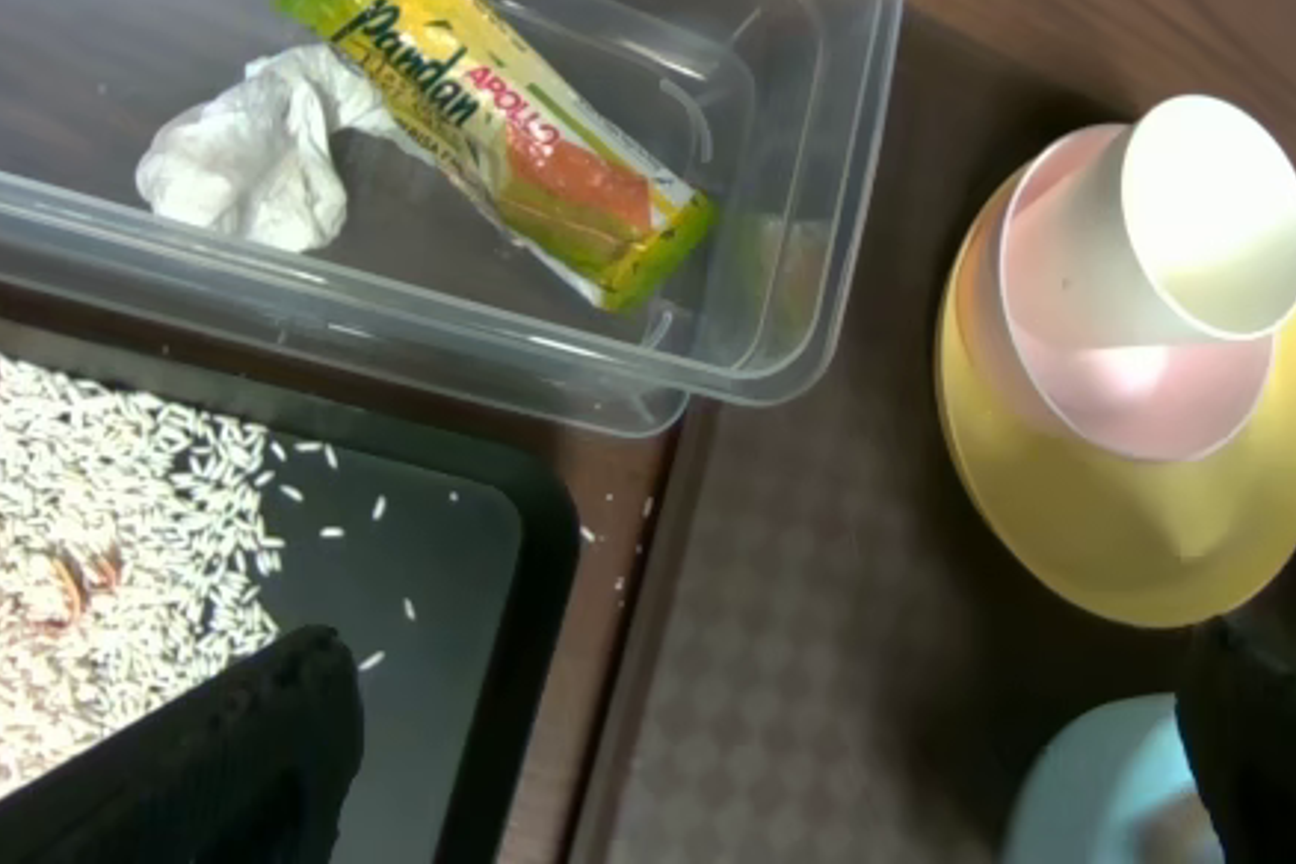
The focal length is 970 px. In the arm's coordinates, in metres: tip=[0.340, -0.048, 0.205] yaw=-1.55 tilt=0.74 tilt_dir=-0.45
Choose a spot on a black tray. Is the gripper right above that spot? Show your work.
Black tray: at (448, 572)
Going straight down, the gripper lands at: (488, 568)
Gap right in the image ≈ -0.011 m
Gap up in the image ≈ -0.002 m
Image right, in the arm's axes = (cos(yaw), sin(yaw)) = (cos(-1.55), sin(-1.55)) = (0.021, -1.000)
Image up, in the arm's axes = (-sin(yaw), cos(yaw)) = (1.000, 0.021)
Move = gap right × image right + gap up × image up = -0.011 × (0.021, -1.000) + (-0.002) × (1.000, 0.021) = (-0.002, 0.011) m
Goal = tip + move = (0.340, -0.048) + (-0.002, 0.011) = (0.338, -0.037) m
Length of the move = √((-0.002)² + 0.011²) = 0.011 m
Lined up (within 0.02 m)? 0.011 < 0.02, so yes
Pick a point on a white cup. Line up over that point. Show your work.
White cup: at (1214, 214)
Going straight down, the gripper lands at: (488, 568)
Gap right in the image ≈ 0.207 m
Gap up in the image ≈ 0.112 m
Image right, in the arm's axes = (cos(yaw), sin(yaw)) = (cos(-1.55), sin(-1.55)) = (0.021, -1.000)
Image up, in the arm's axes = (-sin(yaw), cos(yaw)) = (1.000, 0.021)
Move = gap right × image right + gap up × image up = 0.207 × (0.021, -1.000) + 0.112 × (1.000, 0.021) = (0.116, -0.205) m
Goal = tip + move = (0.340, -0.048) + (0.116, -0.205) = (0.456, -0.253) m
Length of the move = √(0.116² + (-0.205)²) = 0.236 m
Lined up before the move (within 0.02 m)? 0.236 ≥ 0.02, so no
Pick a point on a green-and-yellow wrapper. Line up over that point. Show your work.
Green-and-yellow wrapper: at (489, 110)
Going straight down, the gripper lands at: (488, 568)
Gap right in the image ≈ -0.010 m
Gap up in the image ≈ 0.135 m
Image right, in the arm's axes = (cos(yaw), sin(yaw)) = (cos(-1.55), sin(-1.55)) = (0.021, -1.000)
Image up, in the arm's axes = (-sin(yaw), cos(yaw)) = (1.000, 0.021)
Move = gap right × image right + gap up × image up = -0.010 × (0.021, -1.000) + 0.135 × (1.000, 0.021) = (0.135, 0.013) m
Goal = tip + move = (0.340, -0.048) + (0.135, 0.013) = (0.475, -0.035) m
Length of the move = √(0.135² + 0.013²) = 0.136 m
Lined up before the move (within 0.02 m)? 0.136 ≥ 0.02, so no
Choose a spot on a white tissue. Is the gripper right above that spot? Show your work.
White tissue: at (252, 152)
Going straight down, the gripper lands at: (488, 568)
Gap right in the image ≈ -0.071 m
Gap up in the image ≈ 0.108 m
Image right, in the arm's axes = (cos(yaw), sin(yaw)) = (cos(-1.55), sin(-1.55)) = (0.021, -1.000)
Image up, in the arm's axes = (-sin(yaw), cos(yaw)) = (1.000, 0.021)
Move = gap right × image right + gap up × image up = -0.071 × (0.021, -1.000) + 0.108 × (1.000, 0.021) = (0.107, 0.073) m
Goal = tip + move = (0.340, -0.048) + (0.107, 0.073) = (0.447, 0.025) m
Length of the move = √(0.107² + 0.073²) = 0.130 m
Lined up (within 0.02 m)? 0.130 ≥ 0.02, so no
